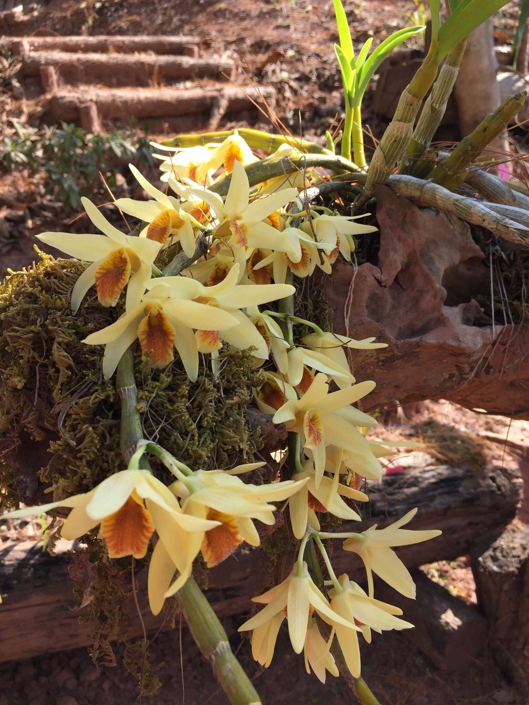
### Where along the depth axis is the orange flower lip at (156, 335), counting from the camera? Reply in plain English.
Looks like 33.1 centimeters.

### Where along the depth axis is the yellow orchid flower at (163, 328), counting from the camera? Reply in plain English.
Looks like 33.0 centimeters.

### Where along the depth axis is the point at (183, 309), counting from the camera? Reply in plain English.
Looks like 32.1 centimeters.

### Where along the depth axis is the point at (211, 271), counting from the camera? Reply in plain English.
Looks like 37.1 centimeters.

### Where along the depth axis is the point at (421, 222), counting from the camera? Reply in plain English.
Looks like 44.6 centimeters.

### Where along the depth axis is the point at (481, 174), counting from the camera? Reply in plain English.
Looks like 45.8 centimeters.

